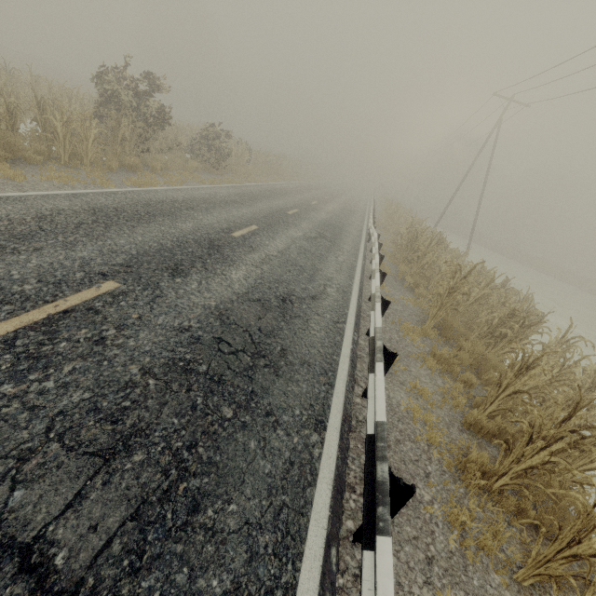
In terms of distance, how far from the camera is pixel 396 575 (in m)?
2.64

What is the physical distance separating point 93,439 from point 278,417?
177cm

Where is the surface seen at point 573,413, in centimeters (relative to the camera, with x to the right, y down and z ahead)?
(323, 135, 350)

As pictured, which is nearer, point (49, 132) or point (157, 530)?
point (157, 530)

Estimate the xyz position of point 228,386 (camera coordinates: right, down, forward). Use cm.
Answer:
(-82, 104, 353)

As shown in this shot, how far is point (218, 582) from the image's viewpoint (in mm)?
2037

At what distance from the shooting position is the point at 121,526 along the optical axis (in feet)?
6.83

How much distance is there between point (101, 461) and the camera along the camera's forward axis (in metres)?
2.37

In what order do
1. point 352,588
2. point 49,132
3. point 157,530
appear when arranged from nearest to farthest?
point 157,530
point 352,588
point 49,132

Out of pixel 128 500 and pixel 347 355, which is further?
pixel 347 355

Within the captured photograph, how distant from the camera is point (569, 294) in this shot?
111 feet

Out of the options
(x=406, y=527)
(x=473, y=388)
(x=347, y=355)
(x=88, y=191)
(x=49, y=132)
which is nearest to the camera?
(x=406, y=527)

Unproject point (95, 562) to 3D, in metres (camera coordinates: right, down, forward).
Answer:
(-1.28, 1.67, 1.89)

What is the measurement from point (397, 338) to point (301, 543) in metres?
5.05

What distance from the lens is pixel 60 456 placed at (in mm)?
2287

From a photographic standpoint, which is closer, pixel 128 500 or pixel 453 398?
pixel 128 500

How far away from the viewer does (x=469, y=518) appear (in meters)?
3.37
